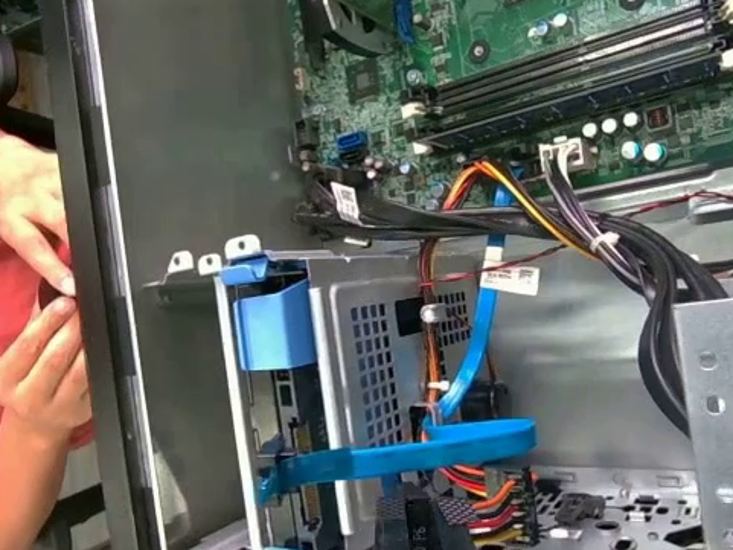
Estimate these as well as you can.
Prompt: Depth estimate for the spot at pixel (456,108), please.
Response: 31.4 centimetres

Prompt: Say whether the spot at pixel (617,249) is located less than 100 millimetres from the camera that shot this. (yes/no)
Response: no

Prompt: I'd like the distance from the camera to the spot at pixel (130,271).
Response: 24.2 centimetres

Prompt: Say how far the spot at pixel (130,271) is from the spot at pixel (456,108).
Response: 17.9 centimetres

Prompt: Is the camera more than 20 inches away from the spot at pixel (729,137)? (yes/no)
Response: no

